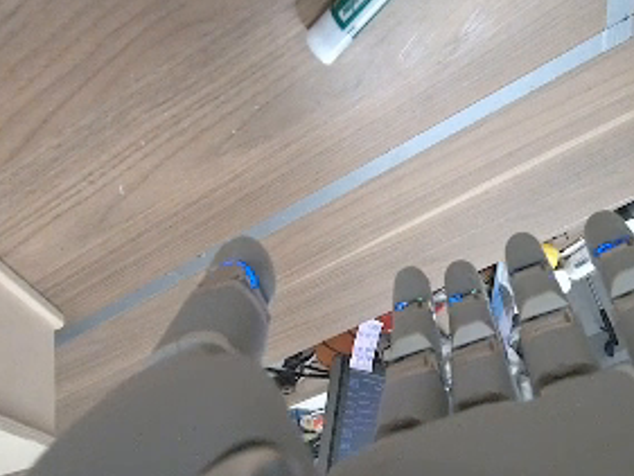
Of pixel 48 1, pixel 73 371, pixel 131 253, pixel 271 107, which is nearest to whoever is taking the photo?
pixel 48 1

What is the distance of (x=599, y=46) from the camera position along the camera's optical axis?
325 mm

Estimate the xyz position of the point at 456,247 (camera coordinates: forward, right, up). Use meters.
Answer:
(0.515, 0.149, -0.010)

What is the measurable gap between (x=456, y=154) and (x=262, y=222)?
6.25 inches

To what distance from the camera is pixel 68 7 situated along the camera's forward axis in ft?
0.772

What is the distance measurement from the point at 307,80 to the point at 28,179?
0.559 feet

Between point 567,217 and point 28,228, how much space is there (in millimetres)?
492

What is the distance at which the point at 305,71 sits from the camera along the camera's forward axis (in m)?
0.289

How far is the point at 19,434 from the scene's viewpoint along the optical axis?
1.077 ft

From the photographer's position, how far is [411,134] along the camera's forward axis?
1.163 ft

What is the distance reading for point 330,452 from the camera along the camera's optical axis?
70.1cm

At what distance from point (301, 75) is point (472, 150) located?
16.3 cm

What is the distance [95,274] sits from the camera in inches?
15.83

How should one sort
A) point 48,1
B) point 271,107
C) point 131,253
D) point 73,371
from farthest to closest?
point 73,371 > point 131,253 > point 271,107 > point 48,1

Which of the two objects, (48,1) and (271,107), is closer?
(48,1)

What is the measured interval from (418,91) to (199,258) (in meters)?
0.213

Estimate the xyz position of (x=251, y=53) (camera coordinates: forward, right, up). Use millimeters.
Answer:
(273, -32, 88)

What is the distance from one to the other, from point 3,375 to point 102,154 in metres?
0.155

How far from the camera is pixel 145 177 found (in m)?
0.329

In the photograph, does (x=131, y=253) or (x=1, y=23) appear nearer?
(x=1, y=23)

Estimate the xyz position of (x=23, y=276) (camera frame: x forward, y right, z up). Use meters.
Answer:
(0.383, -0.210, -0.027)

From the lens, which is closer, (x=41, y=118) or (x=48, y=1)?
(x=48, y=1)

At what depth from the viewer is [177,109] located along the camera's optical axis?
0.957ft
